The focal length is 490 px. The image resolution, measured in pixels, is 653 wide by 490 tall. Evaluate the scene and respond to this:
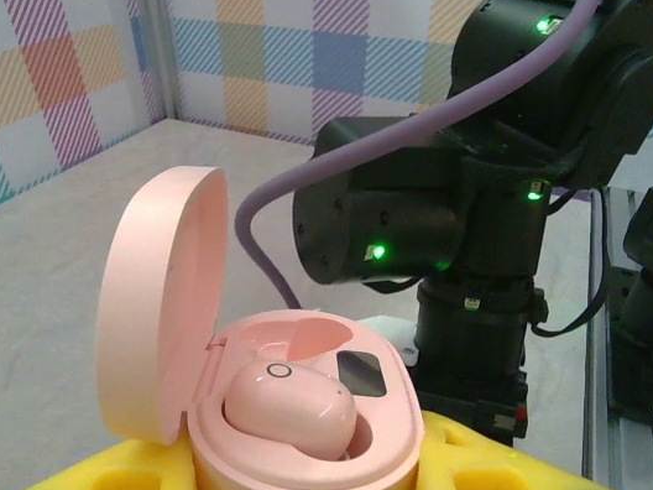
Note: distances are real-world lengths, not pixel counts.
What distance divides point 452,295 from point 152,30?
794mm

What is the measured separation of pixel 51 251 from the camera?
0.537m

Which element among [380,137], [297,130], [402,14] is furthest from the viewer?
[297,130]

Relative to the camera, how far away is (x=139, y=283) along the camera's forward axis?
5.6 cm

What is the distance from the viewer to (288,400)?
0.071m

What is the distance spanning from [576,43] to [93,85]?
768 mm

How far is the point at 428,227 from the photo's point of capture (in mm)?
203

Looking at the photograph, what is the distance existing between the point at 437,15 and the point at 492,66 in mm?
527

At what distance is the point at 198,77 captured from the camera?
2.897 ft

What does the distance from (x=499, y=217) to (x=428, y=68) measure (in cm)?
54.9

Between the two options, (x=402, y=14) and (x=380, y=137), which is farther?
(x=402, y=14)

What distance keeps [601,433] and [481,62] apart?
299 millimetres

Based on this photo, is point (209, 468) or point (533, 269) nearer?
point (209, 468)

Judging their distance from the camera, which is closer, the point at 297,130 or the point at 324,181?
the point at 324,181

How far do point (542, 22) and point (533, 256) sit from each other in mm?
104

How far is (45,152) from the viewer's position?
70.6cm

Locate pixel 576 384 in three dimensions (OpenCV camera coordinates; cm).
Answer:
(20.6, 11.5, 40.2)

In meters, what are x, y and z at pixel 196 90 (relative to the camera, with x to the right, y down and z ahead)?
(-0.243, -0.285, 0.900)

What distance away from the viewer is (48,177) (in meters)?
0.722

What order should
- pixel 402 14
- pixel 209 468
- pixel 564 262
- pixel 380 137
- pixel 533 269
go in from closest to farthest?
pixel 209 468
pixel 380 137
pixel 533 269
pixel 564 262
pixel 402 14

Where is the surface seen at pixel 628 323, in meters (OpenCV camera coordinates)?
(0.262, 0.068, 0.428)

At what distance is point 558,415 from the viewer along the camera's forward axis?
0.377m

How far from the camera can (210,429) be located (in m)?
0.070
